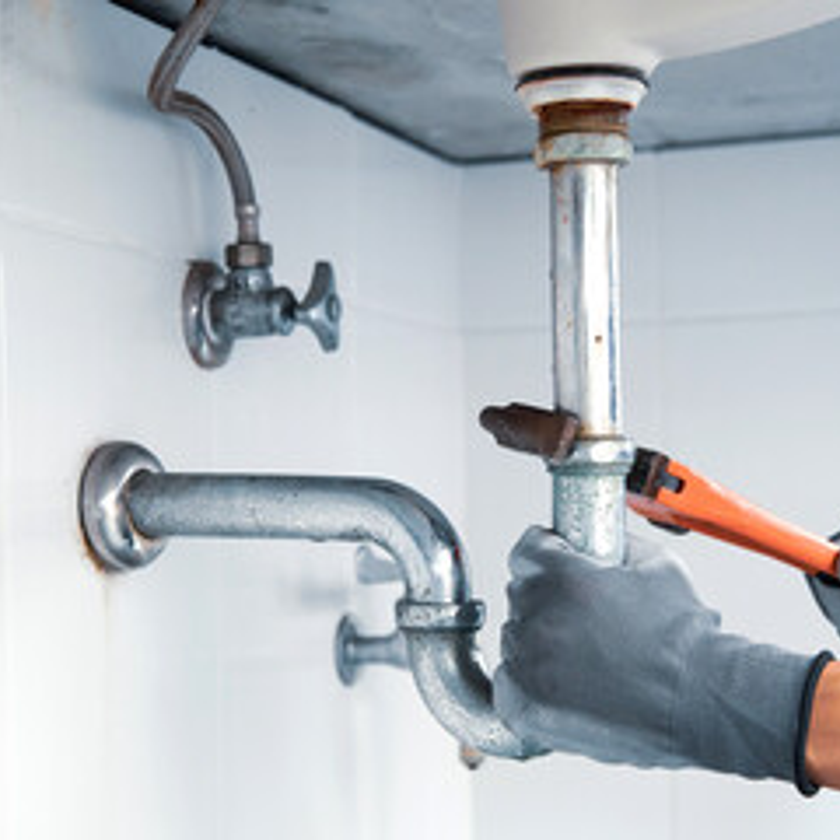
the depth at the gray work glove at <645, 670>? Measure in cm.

It's roughly 114.9 cm from the lens.

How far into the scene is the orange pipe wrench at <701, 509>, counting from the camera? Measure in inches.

Looks like 48.1 in.

